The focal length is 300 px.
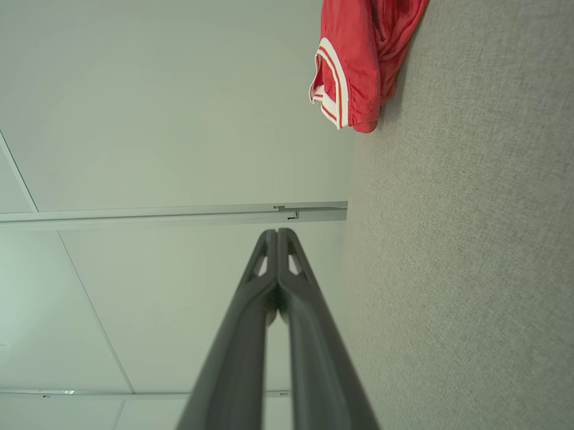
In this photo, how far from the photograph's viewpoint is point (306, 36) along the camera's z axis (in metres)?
0.649

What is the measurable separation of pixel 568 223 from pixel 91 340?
140.0 cm

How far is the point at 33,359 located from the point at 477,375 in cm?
160.5

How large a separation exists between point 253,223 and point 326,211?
0.719ft

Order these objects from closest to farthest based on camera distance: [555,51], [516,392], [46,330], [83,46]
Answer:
[555,51] < [516,392] < [83,46] < [46,330]

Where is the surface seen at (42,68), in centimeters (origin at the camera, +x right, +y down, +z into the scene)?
(-57.1, -34.4, 63.2)

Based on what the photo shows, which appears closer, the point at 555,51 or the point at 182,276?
the point at 555,51

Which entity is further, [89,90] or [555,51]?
[89,90]

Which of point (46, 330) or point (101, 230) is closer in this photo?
point (101, 230)

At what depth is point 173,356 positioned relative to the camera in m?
1.154

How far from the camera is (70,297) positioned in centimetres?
98.5

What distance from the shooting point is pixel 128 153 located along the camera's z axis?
2.471ft

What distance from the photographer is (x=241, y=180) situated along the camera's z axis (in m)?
0.818

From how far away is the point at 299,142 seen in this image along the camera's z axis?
775 millimetres

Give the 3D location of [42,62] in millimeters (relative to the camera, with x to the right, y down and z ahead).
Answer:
(-566, -355, 626)

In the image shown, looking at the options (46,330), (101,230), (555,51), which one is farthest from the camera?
(46,330)

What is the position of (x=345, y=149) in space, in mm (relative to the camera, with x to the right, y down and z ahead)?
(157, -175, 793)

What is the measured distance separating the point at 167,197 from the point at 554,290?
2.739 ft

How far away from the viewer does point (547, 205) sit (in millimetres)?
146

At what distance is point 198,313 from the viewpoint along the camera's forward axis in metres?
1.044

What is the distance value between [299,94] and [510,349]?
664 mm

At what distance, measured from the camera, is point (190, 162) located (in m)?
0.780

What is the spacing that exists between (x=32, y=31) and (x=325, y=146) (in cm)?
73.2
